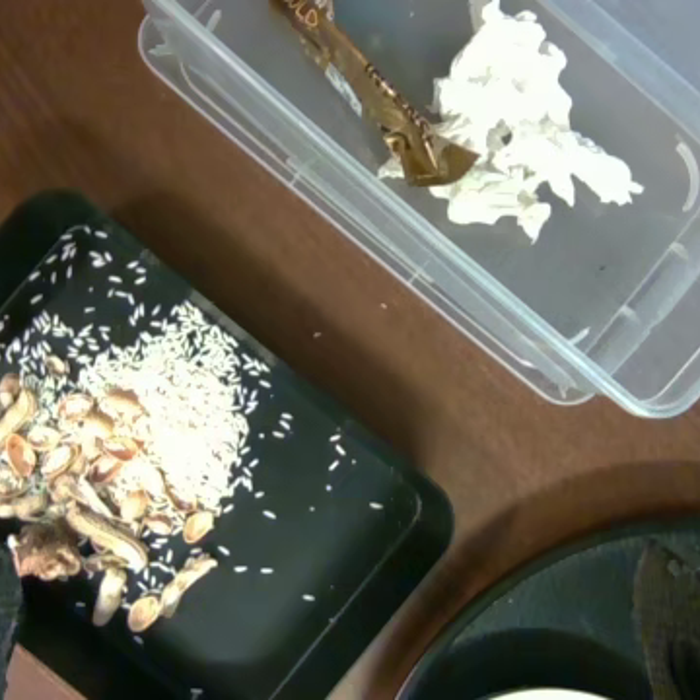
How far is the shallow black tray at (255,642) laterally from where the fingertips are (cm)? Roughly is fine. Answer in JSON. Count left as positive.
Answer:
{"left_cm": 4}
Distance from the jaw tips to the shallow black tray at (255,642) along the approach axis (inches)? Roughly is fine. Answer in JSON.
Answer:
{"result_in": 7}
